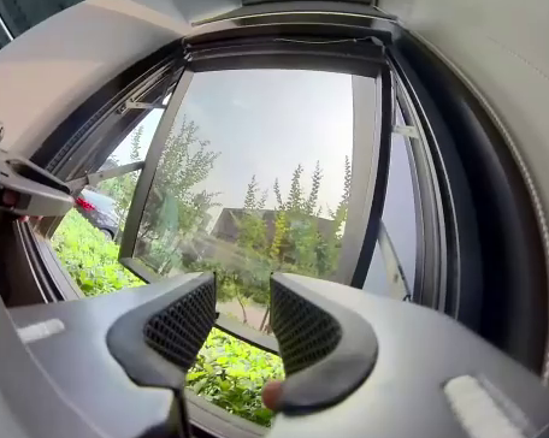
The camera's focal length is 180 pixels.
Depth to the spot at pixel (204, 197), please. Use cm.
It's about 50.1 centimeters away.

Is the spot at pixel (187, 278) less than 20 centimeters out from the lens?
Yes.

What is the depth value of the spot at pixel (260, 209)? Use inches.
Roughly 18.9 inches from the viewpoint.

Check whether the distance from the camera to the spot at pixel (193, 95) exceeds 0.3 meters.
Yes.

